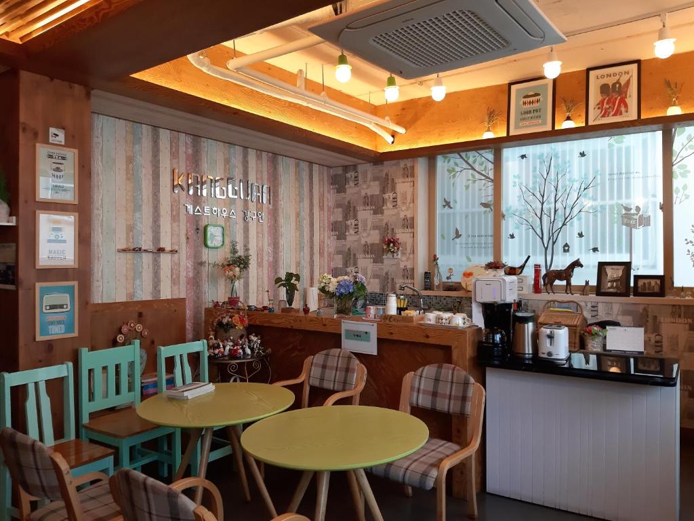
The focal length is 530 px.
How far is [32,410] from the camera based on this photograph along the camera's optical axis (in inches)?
115

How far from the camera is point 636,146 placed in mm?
5312

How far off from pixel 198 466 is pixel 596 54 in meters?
4.79

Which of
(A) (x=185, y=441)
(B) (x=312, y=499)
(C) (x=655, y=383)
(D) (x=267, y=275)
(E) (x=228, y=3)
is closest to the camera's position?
(E) (x=228, y=3)

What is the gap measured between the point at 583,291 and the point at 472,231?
1400mm

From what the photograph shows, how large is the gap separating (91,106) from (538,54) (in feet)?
12.7

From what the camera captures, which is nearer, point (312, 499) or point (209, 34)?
point (209, 34)

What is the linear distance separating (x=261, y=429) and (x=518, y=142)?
424 cm

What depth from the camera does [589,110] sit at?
5180 millimetres

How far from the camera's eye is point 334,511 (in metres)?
3.38

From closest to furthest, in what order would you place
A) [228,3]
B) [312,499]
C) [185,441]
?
[228,3], [312,499], [185,441]

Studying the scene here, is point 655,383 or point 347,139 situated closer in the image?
point 655,383

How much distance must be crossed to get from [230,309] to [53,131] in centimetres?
198

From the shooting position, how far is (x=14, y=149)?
3.31 meters

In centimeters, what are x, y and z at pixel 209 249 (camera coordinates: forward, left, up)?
(513, 132, 10)

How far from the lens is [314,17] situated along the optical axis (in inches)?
138

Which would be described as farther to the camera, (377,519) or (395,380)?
(395,380)

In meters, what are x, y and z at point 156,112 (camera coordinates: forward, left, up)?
(4.29, 1.53, 1.19)

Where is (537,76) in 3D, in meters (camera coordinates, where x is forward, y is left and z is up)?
(5.53, -1.97, 1.90)

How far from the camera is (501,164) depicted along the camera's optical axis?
6.04m

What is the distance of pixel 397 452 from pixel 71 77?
3.06 metres

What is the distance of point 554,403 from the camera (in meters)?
3.38

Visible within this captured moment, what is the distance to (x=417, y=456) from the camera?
2.99 metres
